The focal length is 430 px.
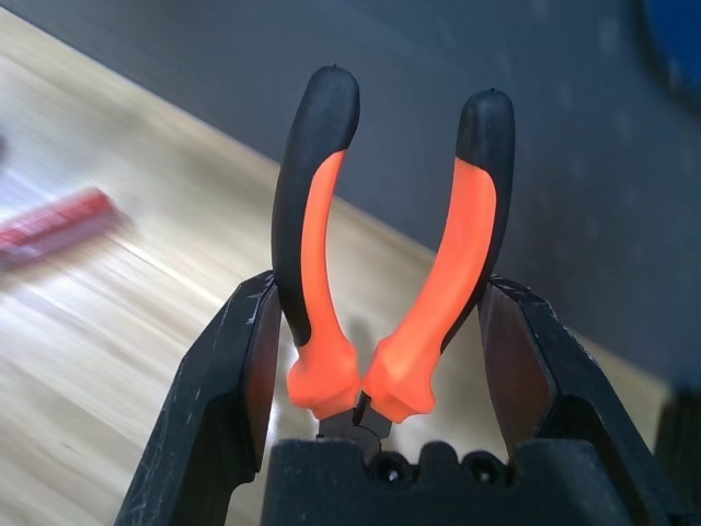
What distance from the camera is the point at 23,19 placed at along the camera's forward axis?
304 millimetres

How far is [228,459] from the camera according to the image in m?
0.083

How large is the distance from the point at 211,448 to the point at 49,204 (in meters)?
0.262

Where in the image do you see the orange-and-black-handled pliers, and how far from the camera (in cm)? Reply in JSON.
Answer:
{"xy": [441, 286], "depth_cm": 11.7}

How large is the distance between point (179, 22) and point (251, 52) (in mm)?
47

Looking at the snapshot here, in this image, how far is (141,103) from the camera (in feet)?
1.027

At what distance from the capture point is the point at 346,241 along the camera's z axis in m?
0.283

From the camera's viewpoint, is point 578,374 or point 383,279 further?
point 383,279

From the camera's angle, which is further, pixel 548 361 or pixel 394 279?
pixel 394 279

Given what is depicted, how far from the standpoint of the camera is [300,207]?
10.5 cm

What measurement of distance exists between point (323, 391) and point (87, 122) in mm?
286

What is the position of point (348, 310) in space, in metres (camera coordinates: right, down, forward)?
(0.002, 0.030, 0.262)

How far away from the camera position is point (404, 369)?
11.7cm

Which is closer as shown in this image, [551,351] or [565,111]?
[551,351]

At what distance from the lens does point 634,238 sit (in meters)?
0.191

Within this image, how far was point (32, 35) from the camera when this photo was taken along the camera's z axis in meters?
0.325

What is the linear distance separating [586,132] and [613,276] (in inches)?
3.36

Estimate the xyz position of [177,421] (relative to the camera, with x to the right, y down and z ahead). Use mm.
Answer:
(-28, 27, 72)
